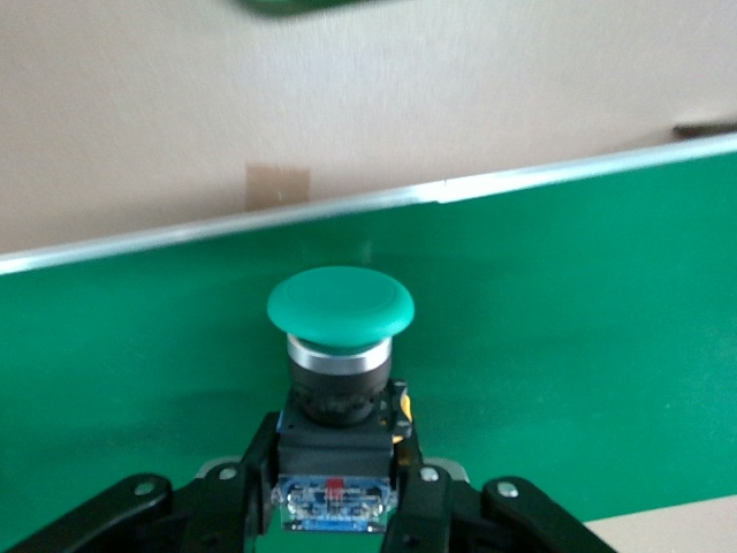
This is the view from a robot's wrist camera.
**How far apart, point to point, are the spot at (476, 376) and the green-capped button at (340, 304) in inches?**
2.6

**How far apart, point to point, are the spot at (548, 438) and the spot at (605, 96) in inches?**
6.1

**How far apart, point to point, are the spot at (607, 100) and the spot at (716, 265) in inches?**
3.6

